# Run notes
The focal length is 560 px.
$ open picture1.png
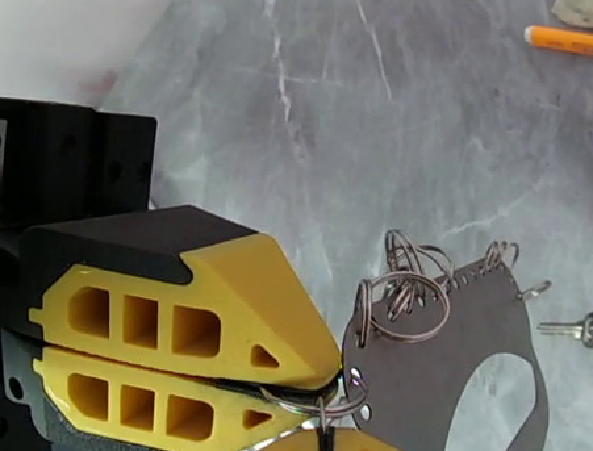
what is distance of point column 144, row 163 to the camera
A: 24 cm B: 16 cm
B
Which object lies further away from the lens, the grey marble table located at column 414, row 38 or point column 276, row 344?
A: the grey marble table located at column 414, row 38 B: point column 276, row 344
A
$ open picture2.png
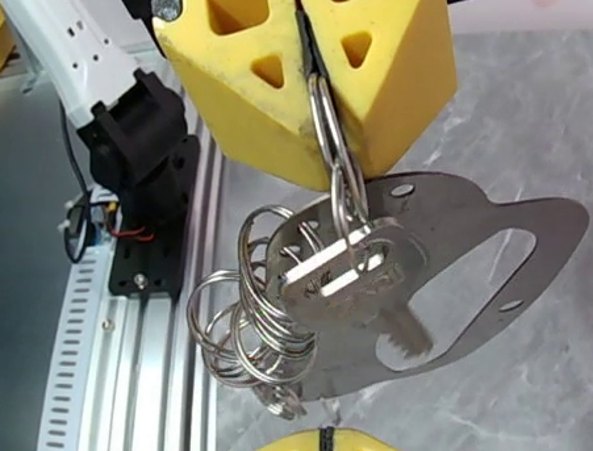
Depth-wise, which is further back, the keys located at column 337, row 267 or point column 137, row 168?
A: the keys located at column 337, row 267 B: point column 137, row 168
B
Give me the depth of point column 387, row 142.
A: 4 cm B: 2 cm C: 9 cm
C
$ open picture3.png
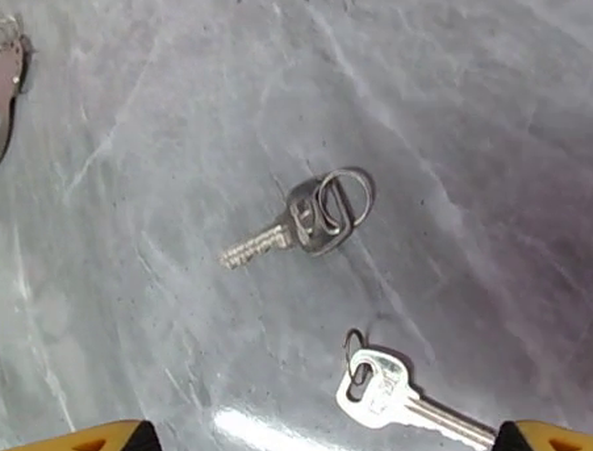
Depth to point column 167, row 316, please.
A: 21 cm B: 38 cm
A
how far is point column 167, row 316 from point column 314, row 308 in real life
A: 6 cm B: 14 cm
A
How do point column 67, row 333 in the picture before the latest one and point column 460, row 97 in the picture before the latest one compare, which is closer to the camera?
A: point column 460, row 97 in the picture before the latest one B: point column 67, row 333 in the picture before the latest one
B
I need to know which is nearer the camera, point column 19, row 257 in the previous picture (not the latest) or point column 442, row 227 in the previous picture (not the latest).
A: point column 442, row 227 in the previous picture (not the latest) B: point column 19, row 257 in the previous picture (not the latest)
A
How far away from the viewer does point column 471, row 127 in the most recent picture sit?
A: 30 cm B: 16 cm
B
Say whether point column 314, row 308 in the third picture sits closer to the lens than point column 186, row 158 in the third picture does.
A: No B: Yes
B
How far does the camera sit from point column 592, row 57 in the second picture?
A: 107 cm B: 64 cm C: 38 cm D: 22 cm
B
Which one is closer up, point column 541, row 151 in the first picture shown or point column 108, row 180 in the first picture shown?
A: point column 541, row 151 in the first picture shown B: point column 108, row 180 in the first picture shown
B
